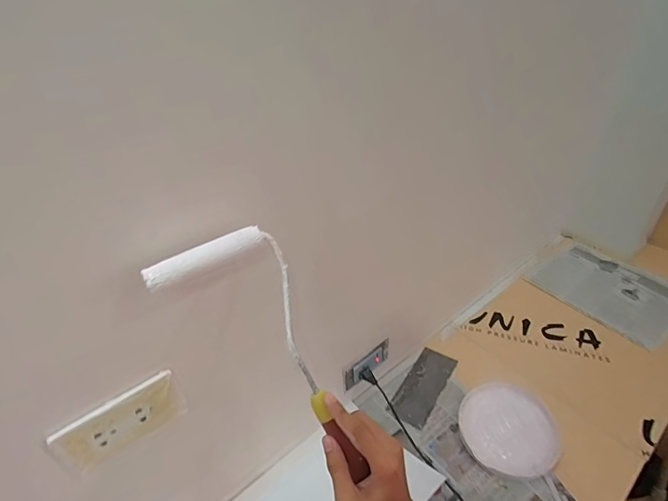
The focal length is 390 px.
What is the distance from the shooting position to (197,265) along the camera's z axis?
367 mm

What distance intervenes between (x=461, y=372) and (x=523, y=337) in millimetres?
180

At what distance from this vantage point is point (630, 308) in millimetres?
931

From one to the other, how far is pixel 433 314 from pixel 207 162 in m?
0.610

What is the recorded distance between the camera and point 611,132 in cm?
100.9

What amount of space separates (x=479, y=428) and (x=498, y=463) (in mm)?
64

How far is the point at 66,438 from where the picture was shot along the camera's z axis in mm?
403

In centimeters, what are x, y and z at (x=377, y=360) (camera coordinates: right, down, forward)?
(8.4, 21.1, 75.8)

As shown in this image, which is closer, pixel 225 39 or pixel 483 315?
pixel 225 39

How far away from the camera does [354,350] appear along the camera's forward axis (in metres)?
0.878

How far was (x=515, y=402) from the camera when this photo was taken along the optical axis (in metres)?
0.738

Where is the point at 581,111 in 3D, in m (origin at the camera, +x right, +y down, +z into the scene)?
(0.707, -0.397, 1.088)

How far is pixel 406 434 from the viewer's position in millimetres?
680

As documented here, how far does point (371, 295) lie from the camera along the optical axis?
93.3 cm

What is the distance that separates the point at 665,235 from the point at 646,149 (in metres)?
0.314

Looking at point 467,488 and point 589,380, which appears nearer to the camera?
point 467,488

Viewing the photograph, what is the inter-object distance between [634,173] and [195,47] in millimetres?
1137

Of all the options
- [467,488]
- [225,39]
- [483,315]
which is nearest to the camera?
[467,488]

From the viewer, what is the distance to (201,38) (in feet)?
2.507

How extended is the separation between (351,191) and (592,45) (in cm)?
72.1

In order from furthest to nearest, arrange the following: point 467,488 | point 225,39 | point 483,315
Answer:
point 483,315
point 225,39
point 467,488

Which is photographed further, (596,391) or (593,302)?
(593,302)

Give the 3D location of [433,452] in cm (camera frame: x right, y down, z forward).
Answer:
(17.6, 35.7, 69.3)
